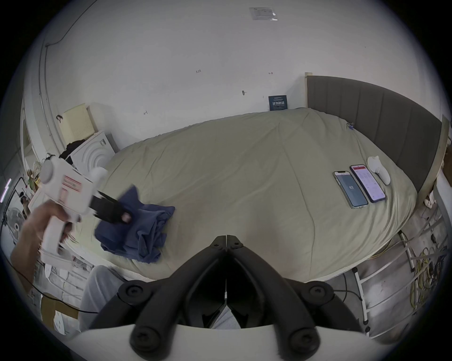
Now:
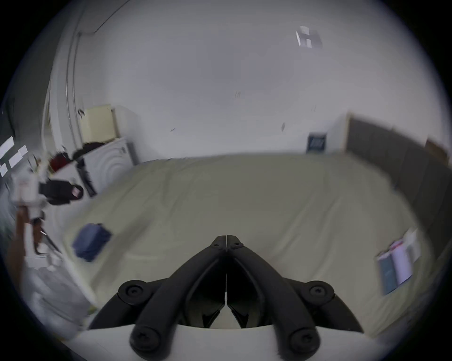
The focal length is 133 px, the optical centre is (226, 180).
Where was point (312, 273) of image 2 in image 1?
[258, 187]
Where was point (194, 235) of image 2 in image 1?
[164, 178]
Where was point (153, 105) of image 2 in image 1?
[124, 95]
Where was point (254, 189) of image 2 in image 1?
[213, 141]
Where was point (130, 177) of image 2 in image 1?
[113, 161]
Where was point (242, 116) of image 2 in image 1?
[204, 88]
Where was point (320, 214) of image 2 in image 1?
[268, 148]
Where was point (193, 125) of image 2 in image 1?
[162, 105]
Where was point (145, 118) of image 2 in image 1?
[118, 108]
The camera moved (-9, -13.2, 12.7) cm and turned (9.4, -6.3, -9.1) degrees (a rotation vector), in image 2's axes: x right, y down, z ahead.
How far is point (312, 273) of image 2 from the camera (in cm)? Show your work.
Match in image 1: (258, 187)
Lens distortion: too large to triangulate
Estimated depth ≈ 23.2 cm
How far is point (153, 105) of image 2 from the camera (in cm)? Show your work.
Match in image 1: (124, 95)
Lens distortion: too large to triangulate
Estimated depth ≈ 105.3 cm
